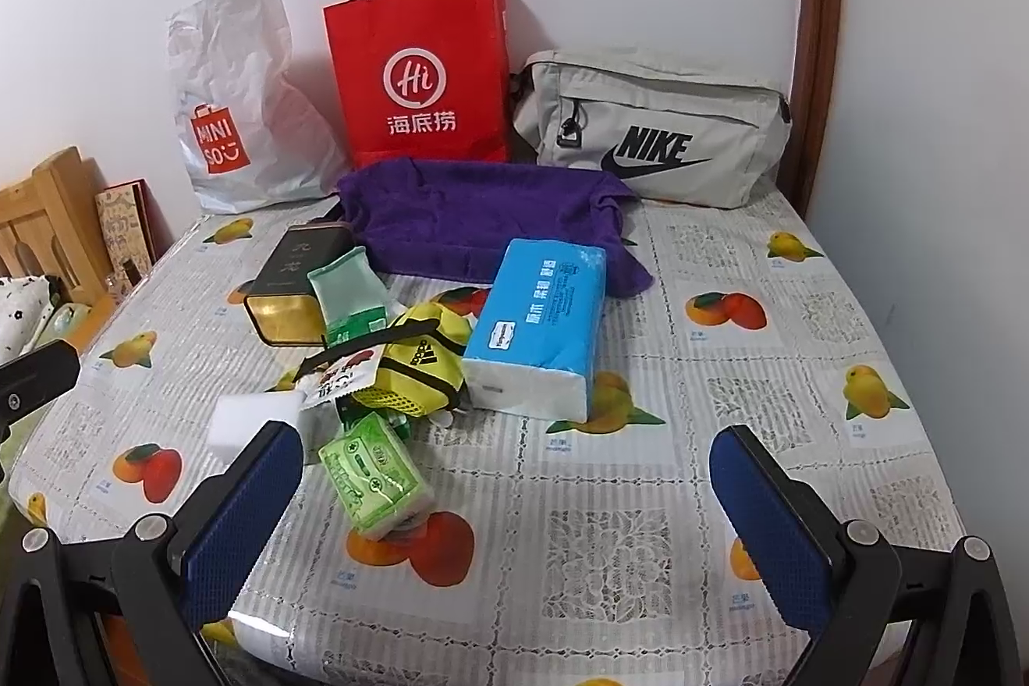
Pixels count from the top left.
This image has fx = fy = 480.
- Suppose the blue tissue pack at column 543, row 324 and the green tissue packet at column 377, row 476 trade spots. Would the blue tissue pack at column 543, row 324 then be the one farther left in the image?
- Yes.
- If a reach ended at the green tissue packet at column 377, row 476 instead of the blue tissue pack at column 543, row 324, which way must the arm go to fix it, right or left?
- Right.
